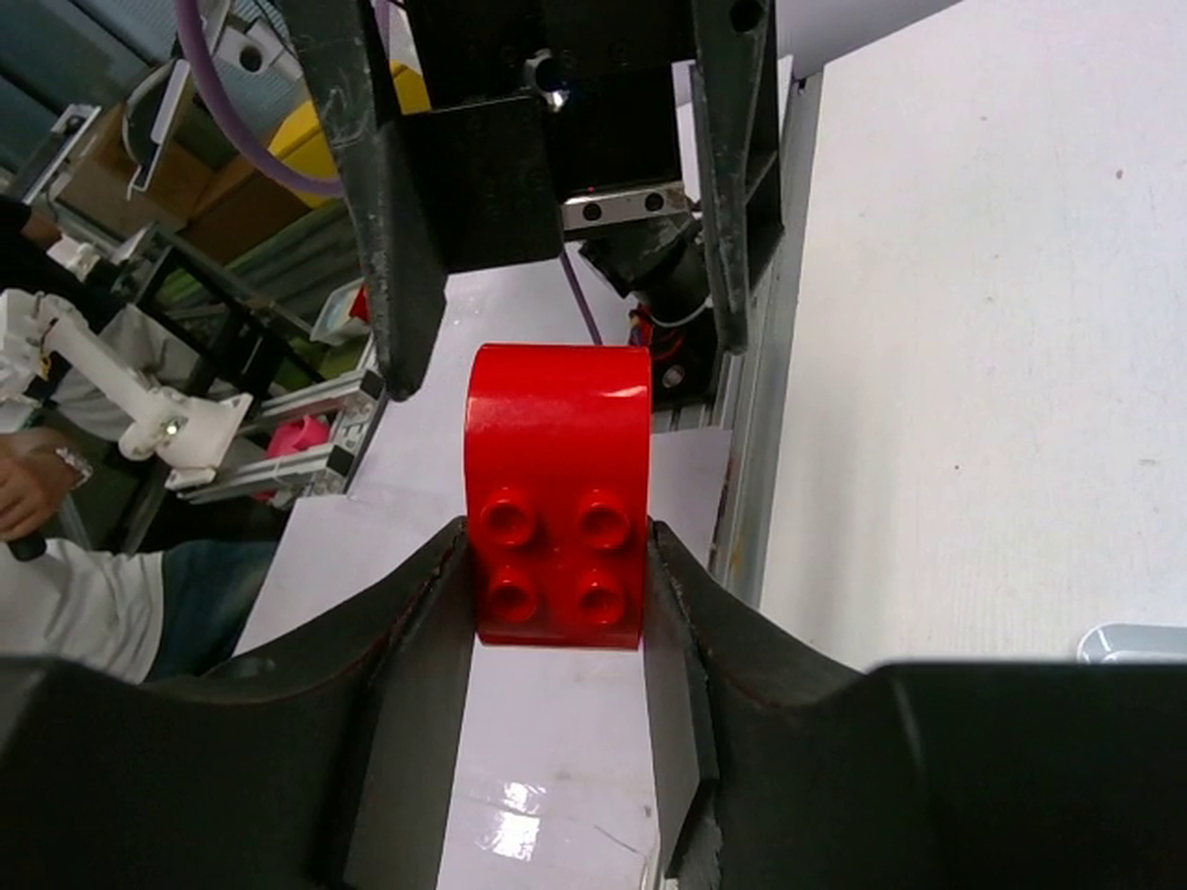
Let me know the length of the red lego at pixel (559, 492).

2.2 inches

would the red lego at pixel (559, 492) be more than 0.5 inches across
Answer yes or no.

Yes

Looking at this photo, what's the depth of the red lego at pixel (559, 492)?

5.0 inches

